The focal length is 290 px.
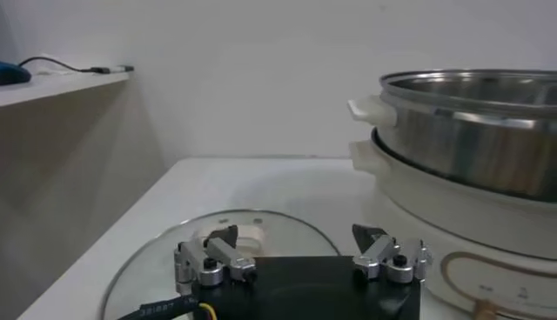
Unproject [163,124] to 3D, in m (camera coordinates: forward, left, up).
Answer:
(0.685, 0.284, 0.091)

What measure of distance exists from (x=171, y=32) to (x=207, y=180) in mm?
324

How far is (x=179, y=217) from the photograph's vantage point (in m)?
0.473

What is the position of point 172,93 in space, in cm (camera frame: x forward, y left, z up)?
(65.4, 24.9, 15.9)

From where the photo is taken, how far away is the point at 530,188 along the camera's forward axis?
219 millimetres

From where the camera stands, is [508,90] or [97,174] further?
[97,174]

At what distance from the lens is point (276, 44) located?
0.599 meters

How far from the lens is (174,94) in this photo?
0.655m

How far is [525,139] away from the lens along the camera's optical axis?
0.210 meters

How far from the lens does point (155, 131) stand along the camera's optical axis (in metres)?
0.693

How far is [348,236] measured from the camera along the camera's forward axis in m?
0.418

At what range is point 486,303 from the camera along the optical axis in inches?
10.54

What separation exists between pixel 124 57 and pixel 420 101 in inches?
24.67

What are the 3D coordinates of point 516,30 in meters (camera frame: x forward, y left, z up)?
(0.551, -0.458, 0.256)

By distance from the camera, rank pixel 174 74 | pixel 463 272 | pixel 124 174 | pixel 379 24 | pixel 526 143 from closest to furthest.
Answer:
pixel 526 143 → pixel 463 272 → pixel 379 24 → pixel 174 74 → pixel 124 174

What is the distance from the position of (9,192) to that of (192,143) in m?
0.560

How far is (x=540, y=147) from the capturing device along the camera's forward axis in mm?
207

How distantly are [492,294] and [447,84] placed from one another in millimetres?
293

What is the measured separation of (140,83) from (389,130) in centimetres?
57.1

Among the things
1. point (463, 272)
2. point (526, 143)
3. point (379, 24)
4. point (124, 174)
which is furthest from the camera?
point (124, 174)

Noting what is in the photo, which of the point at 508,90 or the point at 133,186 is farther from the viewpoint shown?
the point at 133,186

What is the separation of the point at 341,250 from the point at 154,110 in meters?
0.533

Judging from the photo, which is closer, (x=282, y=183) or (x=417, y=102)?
(x=417, y=102)
